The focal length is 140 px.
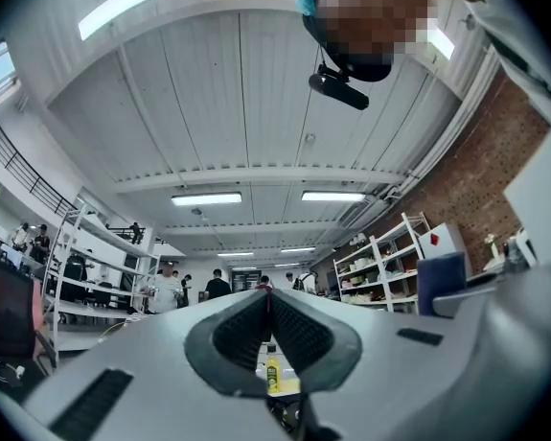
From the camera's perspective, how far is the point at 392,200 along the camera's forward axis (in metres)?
2.839

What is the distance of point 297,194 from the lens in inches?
113.36

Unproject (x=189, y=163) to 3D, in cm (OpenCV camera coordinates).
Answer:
(-131.2, -87.5, 189.7)

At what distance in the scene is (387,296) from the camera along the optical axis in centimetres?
234.2

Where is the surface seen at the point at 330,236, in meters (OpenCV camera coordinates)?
(1.878, 0.547, 4.819)

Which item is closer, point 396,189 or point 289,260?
point 396,189

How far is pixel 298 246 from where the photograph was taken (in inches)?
196.95

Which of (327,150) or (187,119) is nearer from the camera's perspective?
(187,119)

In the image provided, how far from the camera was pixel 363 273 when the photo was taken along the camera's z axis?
146.41 inches

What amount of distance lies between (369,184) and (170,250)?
6.793m

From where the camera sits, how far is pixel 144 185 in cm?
185.3

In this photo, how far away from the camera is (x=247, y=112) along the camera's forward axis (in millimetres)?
1402

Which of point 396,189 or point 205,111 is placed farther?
point 396,189

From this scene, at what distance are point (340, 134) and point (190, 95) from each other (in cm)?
193.9

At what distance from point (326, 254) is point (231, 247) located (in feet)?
11.983

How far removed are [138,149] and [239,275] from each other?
16.910 ft

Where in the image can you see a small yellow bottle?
[271,374]

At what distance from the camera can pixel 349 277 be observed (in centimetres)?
427.4
